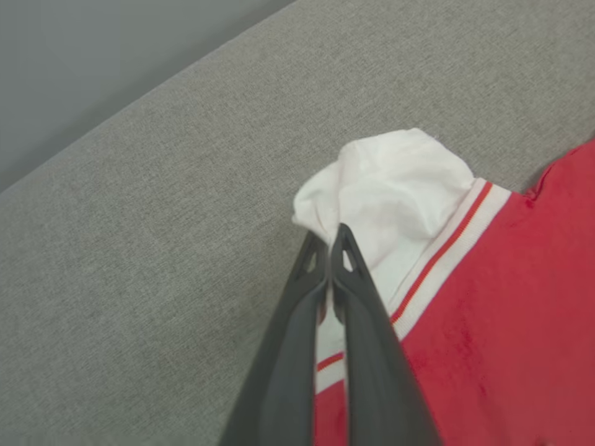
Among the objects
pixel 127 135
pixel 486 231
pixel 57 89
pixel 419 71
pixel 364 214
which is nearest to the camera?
pixel 364 214

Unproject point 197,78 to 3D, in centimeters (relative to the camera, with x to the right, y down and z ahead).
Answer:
(-7.0, -10.3, 21.4)

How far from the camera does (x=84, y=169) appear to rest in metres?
0.205

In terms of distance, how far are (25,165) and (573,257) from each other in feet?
2.018

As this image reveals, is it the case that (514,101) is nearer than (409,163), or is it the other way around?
(409,163)

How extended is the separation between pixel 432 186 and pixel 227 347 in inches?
5.27

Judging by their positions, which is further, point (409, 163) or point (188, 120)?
point (188, 120)

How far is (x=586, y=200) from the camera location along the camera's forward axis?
0.157 meters

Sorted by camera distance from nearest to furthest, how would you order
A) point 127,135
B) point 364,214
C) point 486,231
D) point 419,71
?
point 364,214, point 486,231, point 419,71, point 127,135

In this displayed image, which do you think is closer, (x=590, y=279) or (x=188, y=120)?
(x=590, y=279)

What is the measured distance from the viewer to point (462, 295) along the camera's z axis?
0.155 meters

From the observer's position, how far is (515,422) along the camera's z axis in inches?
5.56

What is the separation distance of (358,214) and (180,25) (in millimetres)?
374

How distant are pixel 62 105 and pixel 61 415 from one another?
0.375 meters

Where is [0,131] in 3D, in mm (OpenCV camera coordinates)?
(-365, -113, 375)

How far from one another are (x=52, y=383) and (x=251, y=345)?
4.42 inches

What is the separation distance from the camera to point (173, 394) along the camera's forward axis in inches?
6.36

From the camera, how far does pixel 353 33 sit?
20.4 centimetres

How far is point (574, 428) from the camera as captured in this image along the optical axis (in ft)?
0.453

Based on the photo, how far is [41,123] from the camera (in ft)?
1.293

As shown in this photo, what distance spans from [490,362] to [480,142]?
12.3cm

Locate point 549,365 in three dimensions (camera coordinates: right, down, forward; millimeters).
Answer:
(128, 73, 143)

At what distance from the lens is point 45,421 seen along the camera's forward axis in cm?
16.6
